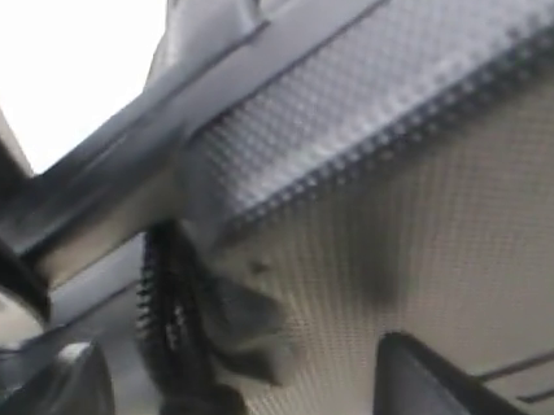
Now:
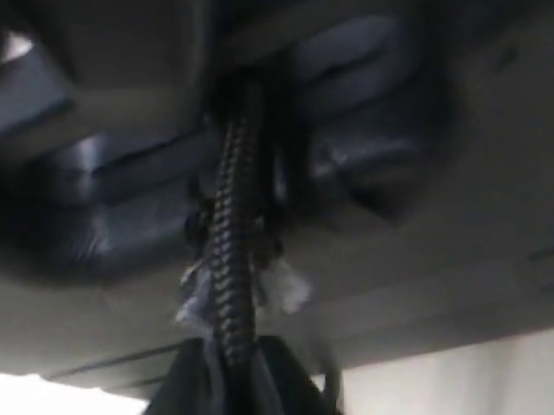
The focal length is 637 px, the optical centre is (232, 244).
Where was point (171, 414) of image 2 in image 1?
on the gripper
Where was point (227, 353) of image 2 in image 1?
on the gripper
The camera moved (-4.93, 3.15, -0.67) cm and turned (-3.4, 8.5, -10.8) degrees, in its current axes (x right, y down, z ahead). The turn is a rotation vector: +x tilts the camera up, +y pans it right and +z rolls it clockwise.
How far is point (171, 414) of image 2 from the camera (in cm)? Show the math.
In image 1: it moves with the camera, so can't triangulate
Depth by eye ~ 8.7 cm
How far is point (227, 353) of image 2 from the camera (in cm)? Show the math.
In image 1: it moves with the camera, so can't triangulate
Depth by eye ~ 10.7 cm
